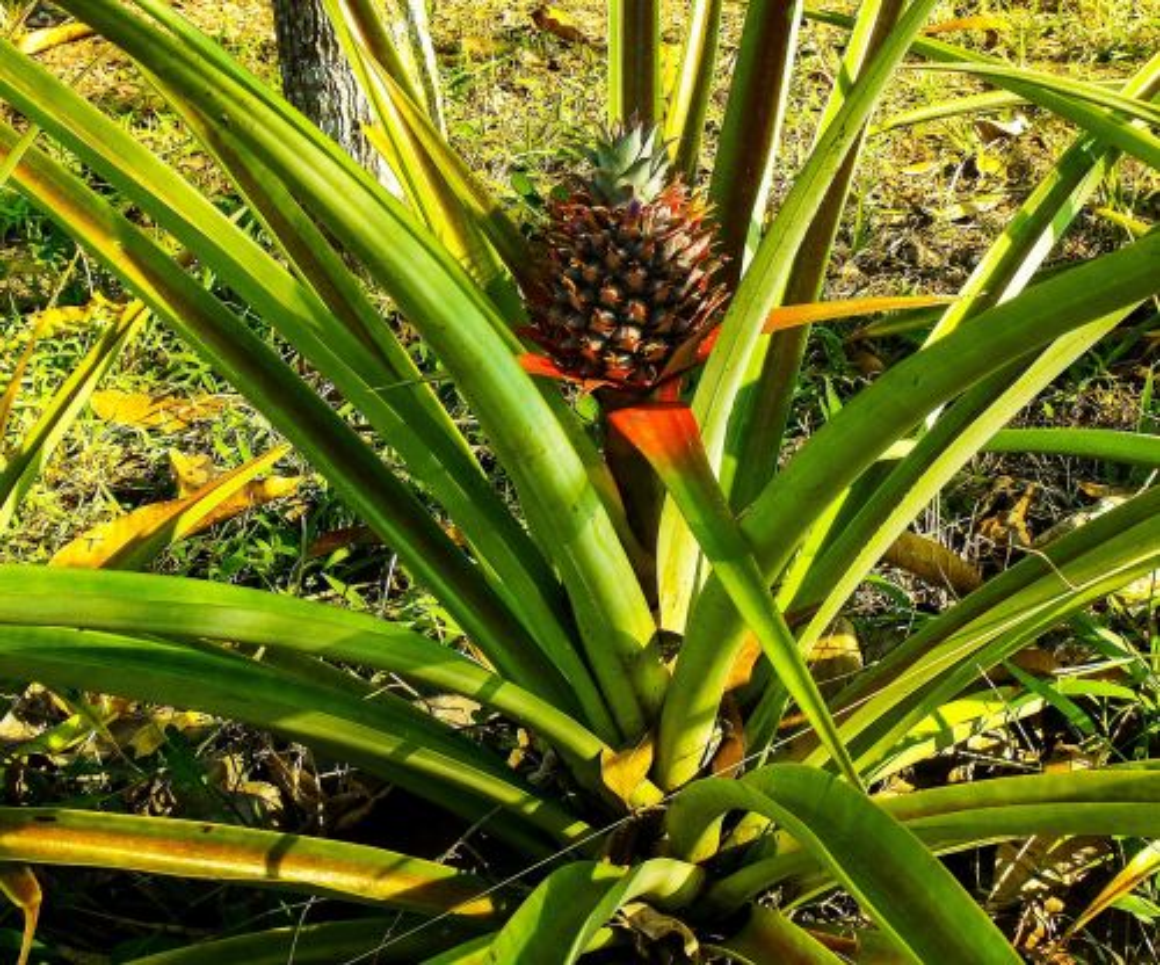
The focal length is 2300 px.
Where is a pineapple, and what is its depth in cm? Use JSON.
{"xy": [627, 267], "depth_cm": 141.2}
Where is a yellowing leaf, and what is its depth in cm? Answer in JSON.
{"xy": [175, 518], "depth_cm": 171.3}
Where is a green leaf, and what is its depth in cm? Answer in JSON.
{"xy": [725, 548], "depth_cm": 124.4}
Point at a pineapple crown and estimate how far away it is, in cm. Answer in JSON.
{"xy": [627, 165], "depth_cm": 143.1}
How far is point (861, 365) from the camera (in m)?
2.239
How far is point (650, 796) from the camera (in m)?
1.492
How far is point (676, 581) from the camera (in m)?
1.489
